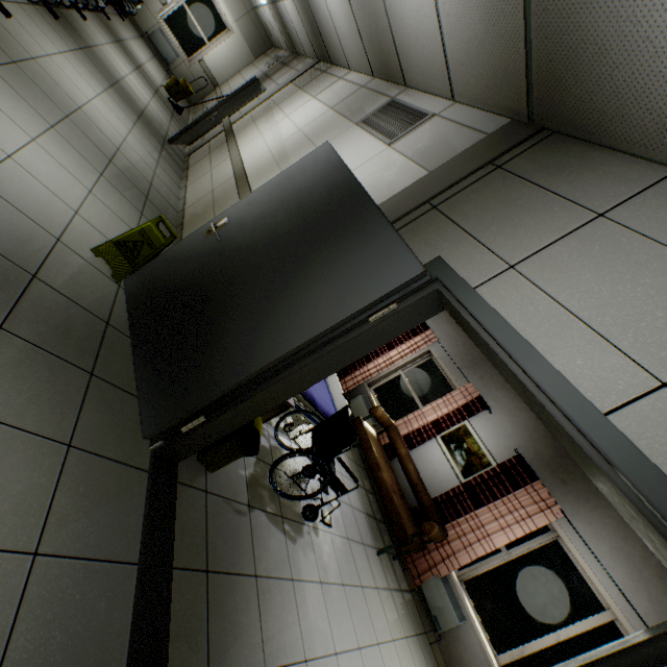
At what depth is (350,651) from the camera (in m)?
2.95

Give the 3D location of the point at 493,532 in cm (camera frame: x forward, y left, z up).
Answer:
(505, -242, -301)

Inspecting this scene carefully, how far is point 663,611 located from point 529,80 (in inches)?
234

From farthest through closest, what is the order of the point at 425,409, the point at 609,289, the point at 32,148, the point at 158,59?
the point at 158,59 > the point at 425,409 > the point at 32,148 > the point at 609,289

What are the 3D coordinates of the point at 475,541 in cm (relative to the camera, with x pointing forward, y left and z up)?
(507, -216, -316)

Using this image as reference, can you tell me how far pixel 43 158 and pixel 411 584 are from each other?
6.94 meters

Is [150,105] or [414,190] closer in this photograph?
[414,190]

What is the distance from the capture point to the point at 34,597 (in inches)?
51.0

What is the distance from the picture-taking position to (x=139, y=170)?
4.43 m

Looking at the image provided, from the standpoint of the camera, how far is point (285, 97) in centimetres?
611

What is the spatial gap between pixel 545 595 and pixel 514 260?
211 inches

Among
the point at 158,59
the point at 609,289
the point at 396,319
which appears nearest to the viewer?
the point at 609,289

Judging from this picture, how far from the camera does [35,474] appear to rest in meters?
1.52

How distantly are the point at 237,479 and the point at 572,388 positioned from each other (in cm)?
252

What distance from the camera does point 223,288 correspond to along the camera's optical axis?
7.75ft

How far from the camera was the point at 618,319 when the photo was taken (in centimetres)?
136

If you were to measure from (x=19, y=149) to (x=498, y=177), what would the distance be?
11.6 ft

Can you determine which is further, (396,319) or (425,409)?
(425,409)

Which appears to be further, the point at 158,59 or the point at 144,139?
the point at 158,59

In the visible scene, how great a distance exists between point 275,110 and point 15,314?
5569mm

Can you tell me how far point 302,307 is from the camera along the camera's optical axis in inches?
81.0

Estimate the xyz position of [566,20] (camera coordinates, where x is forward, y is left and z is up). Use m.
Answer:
(1.72, -1.20, 1.61)

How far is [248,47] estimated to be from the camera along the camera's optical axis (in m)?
10.6
